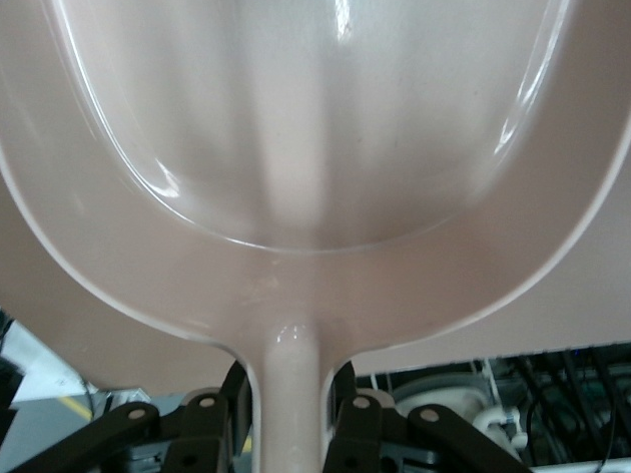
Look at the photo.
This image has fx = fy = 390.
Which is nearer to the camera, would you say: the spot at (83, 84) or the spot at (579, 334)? spot at (83, 84)
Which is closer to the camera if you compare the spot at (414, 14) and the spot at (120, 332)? spot at (414, 14)
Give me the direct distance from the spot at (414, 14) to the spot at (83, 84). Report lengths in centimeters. 15.0
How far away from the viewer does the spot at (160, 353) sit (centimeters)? 52.4
